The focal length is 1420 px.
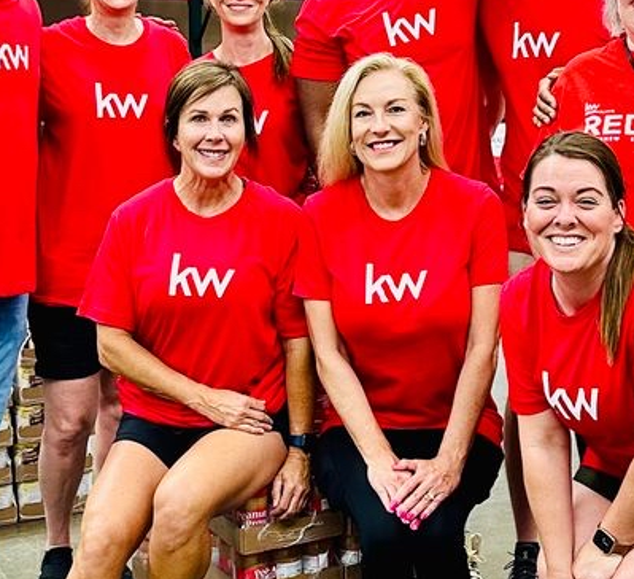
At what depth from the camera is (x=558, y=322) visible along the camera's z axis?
284cm

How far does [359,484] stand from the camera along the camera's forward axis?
126 inches

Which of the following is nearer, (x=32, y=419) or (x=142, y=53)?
(x=142, y=53)

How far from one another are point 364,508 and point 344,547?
1.02 ft

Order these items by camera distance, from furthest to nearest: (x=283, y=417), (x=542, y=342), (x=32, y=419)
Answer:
(x=32, y=419), (x=283, y=417), (x=542, y=342)

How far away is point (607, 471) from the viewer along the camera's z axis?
3.03m

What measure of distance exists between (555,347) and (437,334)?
437mm

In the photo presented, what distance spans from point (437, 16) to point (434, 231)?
0.86 meters

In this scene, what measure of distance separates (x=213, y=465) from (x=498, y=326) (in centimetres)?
72

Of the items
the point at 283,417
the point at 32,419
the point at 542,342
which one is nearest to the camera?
the point at 542,342

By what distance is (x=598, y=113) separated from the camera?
311cm

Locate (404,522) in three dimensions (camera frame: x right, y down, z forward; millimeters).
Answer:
(189, 503, 3055)

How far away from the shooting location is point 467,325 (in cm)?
325

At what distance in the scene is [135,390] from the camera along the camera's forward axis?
3388mm

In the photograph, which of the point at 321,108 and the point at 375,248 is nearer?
the point at 375,248

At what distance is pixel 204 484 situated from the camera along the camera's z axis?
313cm

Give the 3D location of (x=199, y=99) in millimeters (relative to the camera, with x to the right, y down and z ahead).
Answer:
(-268, -434, 3259)

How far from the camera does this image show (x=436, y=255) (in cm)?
322

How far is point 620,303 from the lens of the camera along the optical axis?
273 cm

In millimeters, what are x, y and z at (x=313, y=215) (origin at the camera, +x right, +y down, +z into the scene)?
(-7, -173, 3329)

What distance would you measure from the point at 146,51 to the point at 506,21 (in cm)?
98

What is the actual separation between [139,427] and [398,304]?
68cm

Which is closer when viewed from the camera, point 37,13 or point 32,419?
point 37,13
